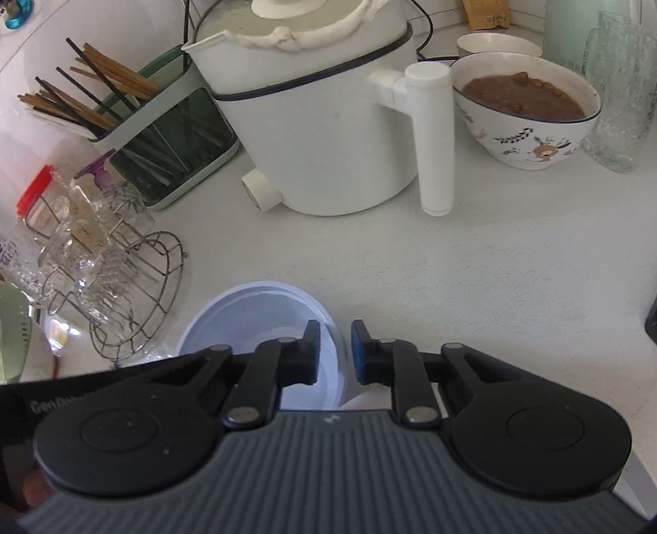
> Is the translucent white plastic bowl at 255,312 further away from the camera than the spot at 508,58? Yes or no?
No.
> Which is the far one, the spot at 474,83 or the white electric pot at 312,123?
spot at 474,83
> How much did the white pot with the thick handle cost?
Can't tell from the photo
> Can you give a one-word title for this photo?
Countertop
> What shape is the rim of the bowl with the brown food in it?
Round
> What distance separates the spot at 109,51 from the camera in meters? Digits only.
0.264
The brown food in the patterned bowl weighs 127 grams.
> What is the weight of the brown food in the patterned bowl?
127 grams
